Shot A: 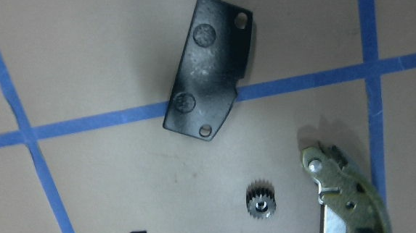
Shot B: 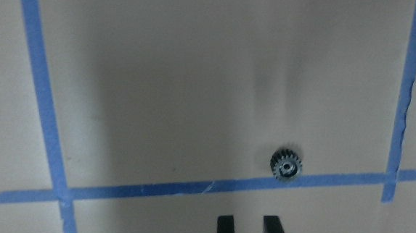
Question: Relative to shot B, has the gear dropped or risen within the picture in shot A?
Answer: dropped

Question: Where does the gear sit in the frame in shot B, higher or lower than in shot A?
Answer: higher

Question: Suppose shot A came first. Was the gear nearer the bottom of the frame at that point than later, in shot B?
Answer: yes

